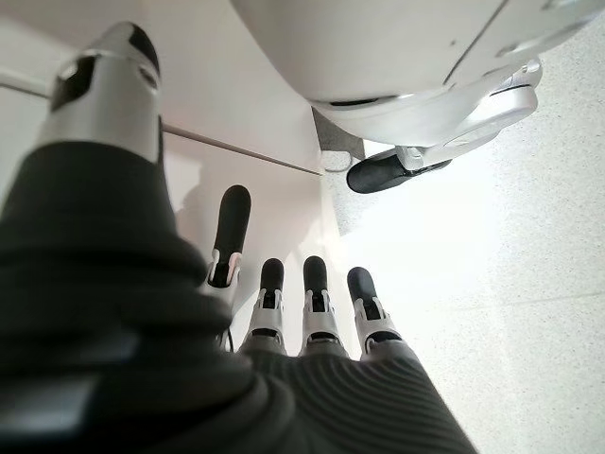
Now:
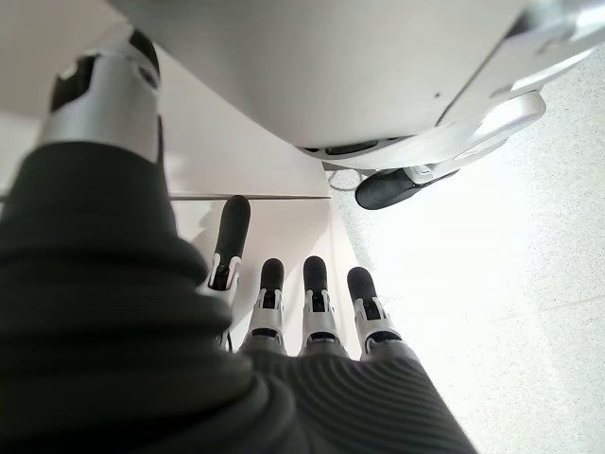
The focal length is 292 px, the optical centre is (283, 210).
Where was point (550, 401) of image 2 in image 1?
[501, 388]
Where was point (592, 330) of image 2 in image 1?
[548, 327]
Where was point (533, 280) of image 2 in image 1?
[502, 276]
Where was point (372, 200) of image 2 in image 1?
[363, 183]
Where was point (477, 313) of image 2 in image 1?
[446, 301]
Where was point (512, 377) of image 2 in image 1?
[469, 363]
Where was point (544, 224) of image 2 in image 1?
[520, 225]
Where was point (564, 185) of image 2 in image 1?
[545, 190]
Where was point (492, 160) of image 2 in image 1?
[482, 158]
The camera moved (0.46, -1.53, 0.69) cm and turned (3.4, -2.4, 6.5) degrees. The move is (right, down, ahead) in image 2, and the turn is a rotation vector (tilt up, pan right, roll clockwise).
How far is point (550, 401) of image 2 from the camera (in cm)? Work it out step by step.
Match in image 1: (501, 388)
Lens distortion: too large to triangulate
Depth ≈ 52.6 cm
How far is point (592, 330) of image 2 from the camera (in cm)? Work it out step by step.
Match in image 1: (548, 327)
Lens distortion: too large to triangulate
Depth ≈ 50.1 cm
